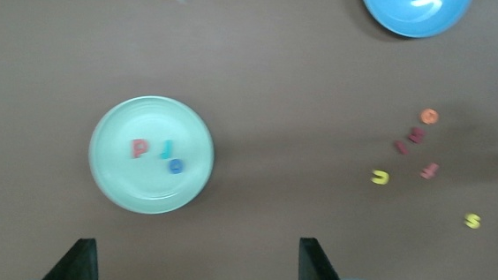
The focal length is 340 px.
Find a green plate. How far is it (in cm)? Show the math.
Location: (150, 149)
Opposite edges: (89, 155), (213, 155)
Size in the image = 213 - 89 = 124 px
Actual size ≈ 20.1 cm
Depth = focal length · actual size / size in the image = 340 · 20.1 / 124 = 55.1 cm
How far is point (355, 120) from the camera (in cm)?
60.7
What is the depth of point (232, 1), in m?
0.57
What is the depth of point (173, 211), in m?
0.60
